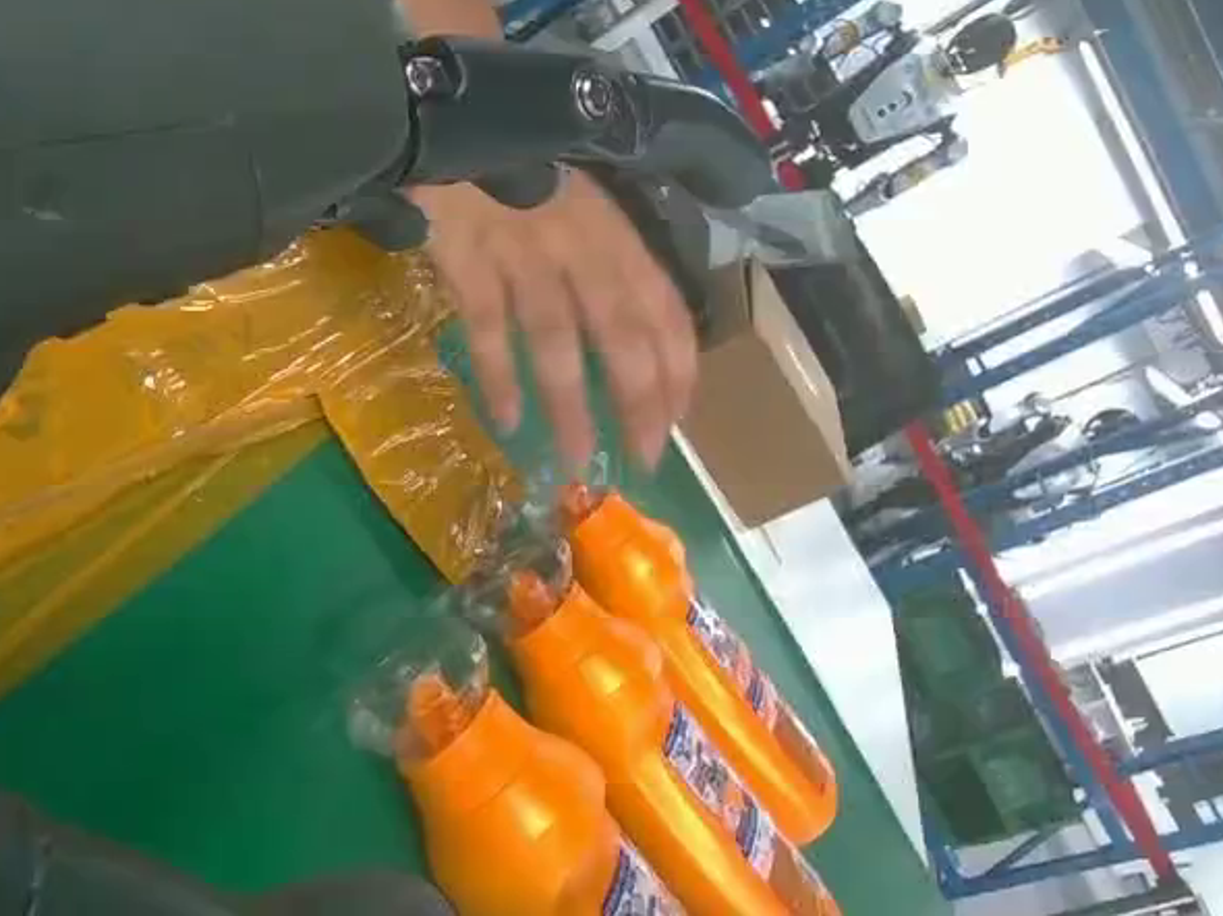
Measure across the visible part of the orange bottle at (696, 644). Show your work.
Real size ≈ 25.9 cm
Opposite edges: (571, 490), (835, 813)
Size in pixels = sqrt((835 - 571)^2 + (813 - 490)^2) = 417 px
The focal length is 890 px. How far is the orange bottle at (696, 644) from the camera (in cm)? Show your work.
Distance from the camera = focal length * real size / size in pixels = 890 * 25.9 / 417 = 55.3 cm
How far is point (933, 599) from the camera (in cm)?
210.3
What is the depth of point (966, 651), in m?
2.047
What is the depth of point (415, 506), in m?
0.455
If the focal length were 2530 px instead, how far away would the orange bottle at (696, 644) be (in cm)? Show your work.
Distance from the camera = focal length * real size / size in pixels = 2530 * 25.9 / 417 = 157.1 cm
